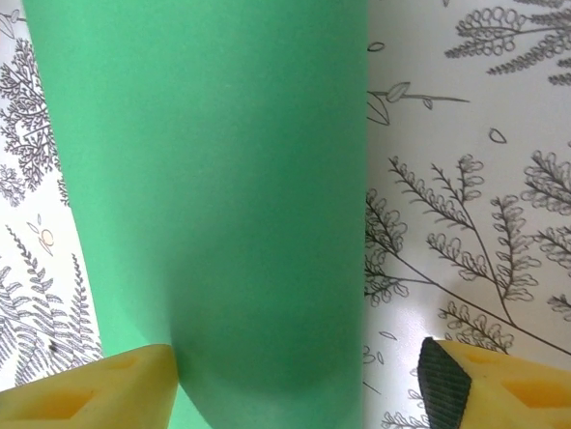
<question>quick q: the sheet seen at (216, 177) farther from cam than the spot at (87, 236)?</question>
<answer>nope</answer>
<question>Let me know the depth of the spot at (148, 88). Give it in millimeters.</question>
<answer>79 millimeters</answer>
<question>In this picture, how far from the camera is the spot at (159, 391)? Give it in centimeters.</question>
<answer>8.3 centimeters</answer>
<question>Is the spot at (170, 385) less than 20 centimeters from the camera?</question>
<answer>yep</answer>
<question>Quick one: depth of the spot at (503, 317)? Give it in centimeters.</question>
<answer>9.3 centimeters</answer>
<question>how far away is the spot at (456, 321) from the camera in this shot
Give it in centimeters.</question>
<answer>9.8 centimeters</answer>
